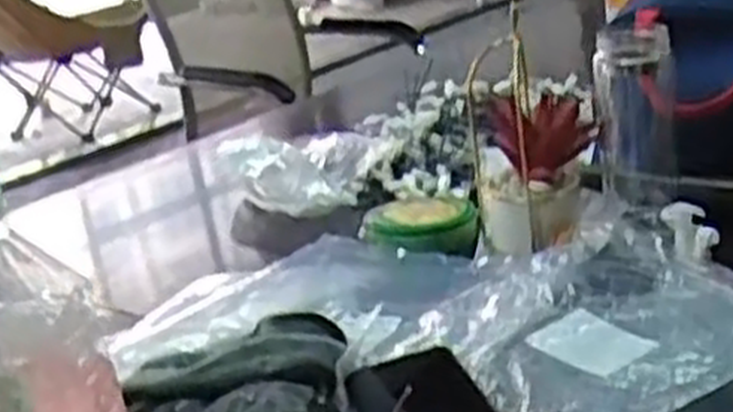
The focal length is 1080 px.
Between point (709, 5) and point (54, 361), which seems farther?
point (709, 5)

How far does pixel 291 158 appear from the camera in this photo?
1.147 metres

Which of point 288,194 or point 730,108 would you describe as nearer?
point 730,108

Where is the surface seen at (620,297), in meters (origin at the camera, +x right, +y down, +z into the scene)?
(0.192, 0.070, 0.804)

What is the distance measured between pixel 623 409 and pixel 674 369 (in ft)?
0.184

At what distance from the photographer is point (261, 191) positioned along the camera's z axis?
1141 millimetres

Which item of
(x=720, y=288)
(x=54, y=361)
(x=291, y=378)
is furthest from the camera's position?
(x=720, y=288)

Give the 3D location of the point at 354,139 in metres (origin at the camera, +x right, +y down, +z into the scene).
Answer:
(-0.012, -0.073, 1.198)

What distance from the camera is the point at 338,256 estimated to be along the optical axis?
980 millimetres

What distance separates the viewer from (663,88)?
86.7 cm

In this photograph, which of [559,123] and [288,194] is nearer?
[559,123]

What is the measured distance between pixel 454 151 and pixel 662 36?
0.353m

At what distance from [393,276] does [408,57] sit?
1.867 metres

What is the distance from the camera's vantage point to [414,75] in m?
2.757

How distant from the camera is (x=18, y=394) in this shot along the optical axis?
1.918 feet

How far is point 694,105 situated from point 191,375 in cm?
46.2

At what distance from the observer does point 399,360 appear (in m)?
0.769

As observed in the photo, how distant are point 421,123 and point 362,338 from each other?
0.427 meters

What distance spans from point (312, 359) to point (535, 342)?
0.165 m

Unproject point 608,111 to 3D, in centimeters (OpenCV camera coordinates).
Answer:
(20.4, -8.0, 89.8)

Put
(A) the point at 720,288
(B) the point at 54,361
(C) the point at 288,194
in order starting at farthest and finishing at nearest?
1. (C) the point at 288,194
2. (A) the point at 720,288
3. (B) the point at 54,361

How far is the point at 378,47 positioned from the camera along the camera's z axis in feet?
9.214

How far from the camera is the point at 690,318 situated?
0.772 metres
